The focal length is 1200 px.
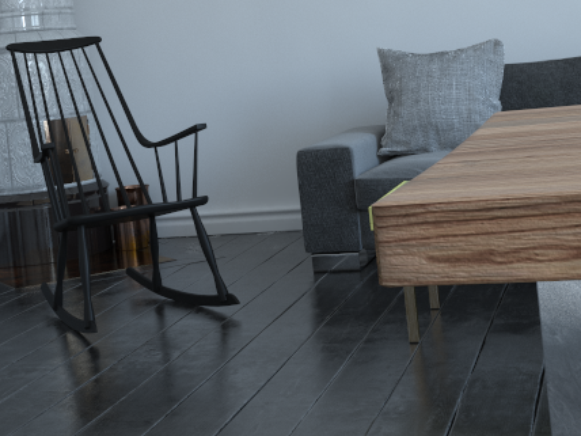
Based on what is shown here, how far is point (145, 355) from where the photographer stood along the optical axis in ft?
11.8

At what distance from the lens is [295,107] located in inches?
228

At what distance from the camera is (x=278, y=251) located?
5.30 meters

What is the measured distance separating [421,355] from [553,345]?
86.5 inches

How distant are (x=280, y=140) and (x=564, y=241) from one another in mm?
4984

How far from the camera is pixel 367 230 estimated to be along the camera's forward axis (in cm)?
461

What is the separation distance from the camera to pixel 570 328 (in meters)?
1.14

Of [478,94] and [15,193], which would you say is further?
[15,193]

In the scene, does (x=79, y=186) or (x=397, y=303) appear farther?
(x=79, y=186)

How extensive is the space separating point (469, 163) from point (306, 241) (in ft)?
11.4

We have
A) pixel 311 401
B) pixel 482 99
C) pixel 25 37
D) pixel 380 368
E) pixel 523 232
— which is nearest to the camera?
pixel 523 232

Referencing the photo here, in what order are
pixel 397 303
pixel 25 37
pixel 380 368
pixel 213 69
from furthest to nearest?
pixel 213 69 → pixel 25 37 → pixel 397 303 → pixel 380 368

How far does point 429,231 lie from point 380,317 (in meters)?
2.95

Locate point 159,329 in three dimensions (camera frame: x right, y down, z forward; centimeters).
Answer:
(-43, 36, 394)

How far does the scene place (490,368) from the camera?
124 inches

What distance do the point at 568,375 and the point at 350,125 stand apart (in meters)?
4.63

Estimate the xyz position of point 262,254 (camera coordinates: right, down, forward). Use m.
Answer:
(-0.12, 0.16, 5.25)

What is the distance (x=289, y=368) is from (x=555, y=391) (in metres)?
2.18

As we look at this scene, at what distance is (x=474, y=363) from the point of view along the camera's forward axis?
3.20m

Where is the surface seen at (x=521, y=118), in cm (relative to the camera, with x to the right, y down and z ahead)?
(32, -14, 172)

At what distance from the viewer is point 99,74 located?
6026 millimetres

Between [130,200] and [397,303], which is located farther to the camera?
[130,200]

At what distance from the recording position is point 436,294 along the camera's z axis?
3.87 m
